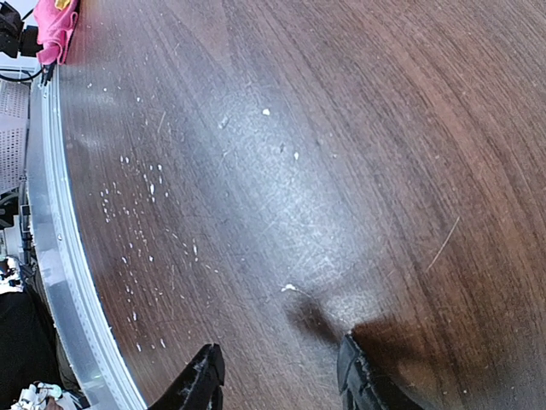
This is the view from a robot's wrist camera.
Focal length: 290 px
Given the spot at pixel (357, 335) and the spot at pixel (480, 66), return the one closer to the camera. the spot at pixel (480, 66)
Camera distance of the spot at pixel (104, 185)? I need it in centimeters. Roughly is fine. 21 cm
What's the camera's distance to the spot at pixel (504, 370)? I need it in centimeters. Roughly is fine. 6 cm
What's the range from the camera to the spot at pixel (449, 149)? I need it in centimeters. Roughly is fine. 7 cm
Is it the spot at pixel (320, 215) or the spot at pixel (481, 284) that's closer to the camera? the spot at pixel (481, 284)
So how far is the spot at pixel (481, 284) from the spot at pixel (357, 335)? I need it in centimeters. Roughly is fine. 5 cm
